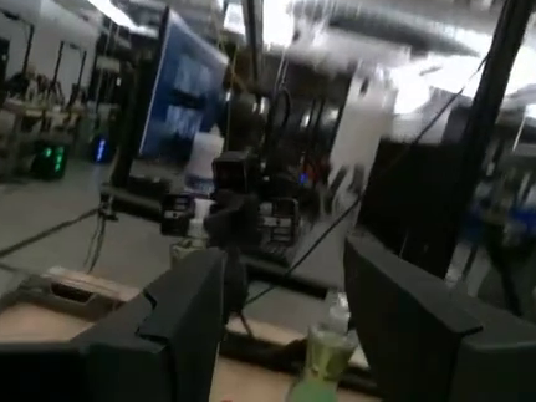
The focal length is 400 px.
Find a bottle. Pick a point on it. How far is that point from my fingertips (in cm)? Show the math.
Where the fingertips would meet: pixel (279, 252), depth ~ 11.0 cm
Bottle: pixel (331, 337), depth ~ 50.3 cm
Ahead = object depth - fingertip depth = 50.3 - 11.0 = 39.3 cm
Right of the fingertips ~ 10.2 cm
Down from the fingertips ~ 17.6 cm
Distance = sqrt(ahead**2 + right**2 + down**2) = sqrt(39.3**2 + 10.2**2 + 17.6**2) = 44.3 cm
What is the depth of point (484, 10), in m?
3.983
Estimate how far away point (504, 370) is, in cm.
4.9
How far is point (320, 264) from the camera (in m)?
1.298
